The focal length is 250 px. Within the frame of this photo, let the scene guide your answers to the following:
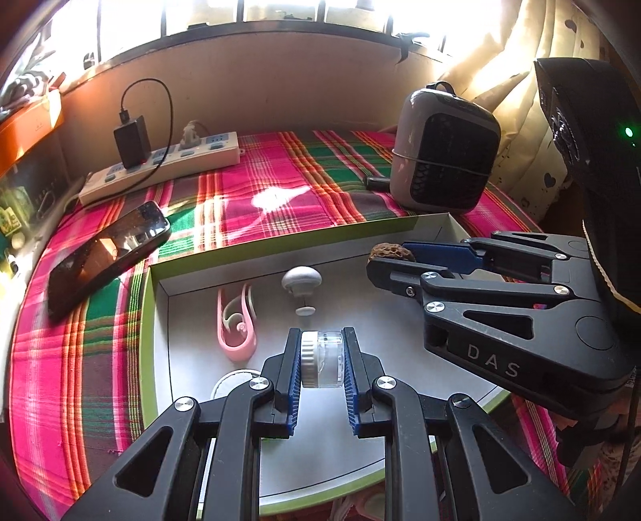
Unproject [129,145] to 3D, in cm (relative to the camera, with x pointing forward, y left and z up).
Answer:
(22.0, 25.2, 16.7)

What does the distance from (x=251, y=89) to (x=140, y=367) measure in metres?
0.44

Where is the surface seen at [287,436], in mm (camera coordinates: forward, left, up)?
(65, 10, -52)

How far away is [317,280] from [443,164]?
0.552 feet

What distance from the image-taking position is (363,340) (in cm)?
15.3

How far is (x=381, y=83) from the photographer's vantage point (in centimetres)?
37.0

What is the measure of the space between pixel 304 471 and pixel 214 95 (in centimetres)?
50.3

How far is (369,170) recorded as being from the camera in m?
0.31

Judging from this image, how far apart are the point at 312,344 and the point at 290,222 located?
0.14 meters

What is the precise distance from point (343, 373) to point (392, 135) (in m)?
0.48

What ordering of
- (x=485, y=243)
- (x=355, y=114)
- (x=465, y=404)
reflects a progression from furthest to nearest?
(x=355, y=114) > (x=485, y=243) > (x=465, y=404)

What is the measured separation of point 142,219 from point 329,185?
0.686 feet

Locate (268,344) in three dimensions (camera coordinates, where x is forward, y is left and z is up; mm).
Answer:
(145, 32, -44)

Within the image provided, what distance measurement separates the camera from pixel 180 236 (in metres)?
0.20

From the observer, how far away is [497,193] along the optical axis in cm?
33.8

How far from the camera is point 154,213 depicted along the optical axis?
0.20 meters

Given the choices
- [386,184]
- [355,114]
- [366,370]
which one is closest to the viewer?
[366,370]

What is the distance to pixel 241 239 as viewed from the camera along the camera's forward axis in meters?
0.20

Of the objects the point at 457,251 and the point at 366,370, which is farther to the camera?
the point at 457,251

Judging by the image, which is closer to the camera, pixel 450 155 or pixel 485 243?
pixel 485 243

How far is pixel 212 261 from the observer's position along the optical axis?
0.489ft

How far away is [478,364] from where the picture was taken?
0.06 metres
